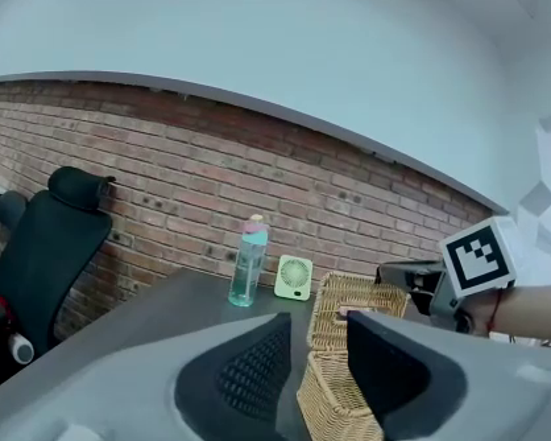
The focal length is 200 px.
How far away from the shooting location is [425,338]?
6.1 centimetres

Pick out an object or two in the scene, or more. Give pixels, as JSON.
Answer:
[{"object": "box", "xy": [335, 404]}]

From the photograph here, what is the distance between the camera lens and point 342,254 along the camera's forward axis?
0.822 m

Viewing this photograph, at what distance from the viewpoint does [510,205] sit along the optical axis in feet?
2.367

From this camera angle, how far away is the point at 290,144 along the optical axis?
0.811m

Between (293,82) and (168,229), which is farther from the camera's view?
(168,229)

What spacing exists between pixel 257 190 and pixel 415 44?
46.01 inches

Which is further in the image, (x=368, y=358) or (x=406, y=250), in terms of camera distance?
(x=406, y=250)

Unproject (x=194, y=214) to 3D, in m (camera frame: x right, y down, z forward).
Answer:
(-0.325, -0.023, 0.801)

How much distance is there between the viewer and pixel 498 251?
0.109 meters

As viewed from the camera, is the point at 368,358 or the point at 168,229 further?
the point at 168,229

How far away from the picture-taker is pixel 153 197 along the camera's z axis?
2.608 feet

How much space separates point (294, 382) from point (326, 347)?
105mm

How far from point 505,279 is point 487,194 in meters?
1.160

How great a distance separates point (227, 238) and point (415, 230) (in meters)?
0.890

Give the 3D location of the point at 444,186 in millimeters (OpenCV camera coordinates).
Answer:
(929, -190, 839)

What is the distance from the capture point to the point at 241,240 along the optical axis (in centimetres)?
59.3

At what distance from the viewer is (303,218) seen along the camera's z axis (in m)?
0.816
